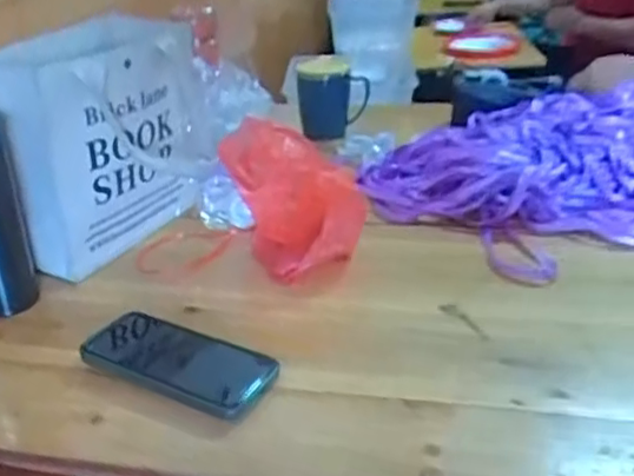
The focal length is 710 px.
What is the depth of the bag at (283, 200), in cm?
72.5
